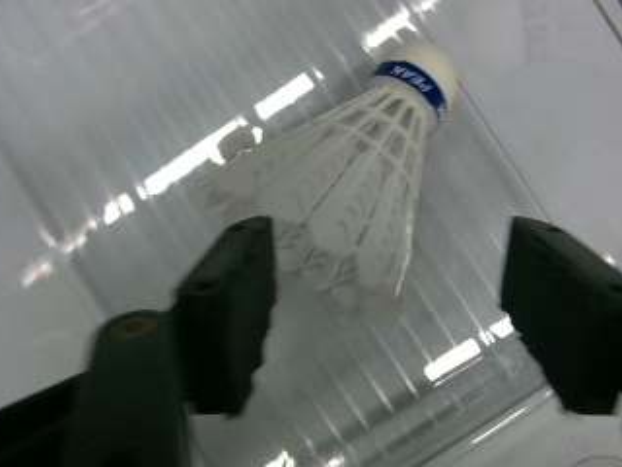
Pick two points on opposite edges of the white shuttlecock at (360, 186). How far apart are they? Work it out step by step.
Physical size ≈ 5.8 cm
Edge pixels: (315, 118), (409, 261)
Apparent size = sqrt((409 - 315)^2 + (261 - 118)^2) = 171 px
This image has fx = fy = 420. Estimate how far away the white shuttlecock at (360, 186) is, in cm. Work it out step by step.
Distance from the camera = focal length * physical size / apparent size = 420 * 5.8 / 171 = 14.2 cm
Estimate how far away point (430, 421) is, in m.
0.145
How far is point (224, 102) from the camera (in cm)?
14.7
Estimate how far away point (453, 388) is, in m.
0.145
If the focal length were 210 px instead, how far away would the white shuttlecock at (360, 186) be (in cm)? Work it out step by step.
Distance from the camera = focal length * physical size / apparent size = 210 * 5.8 / 171 = 7.1 cm
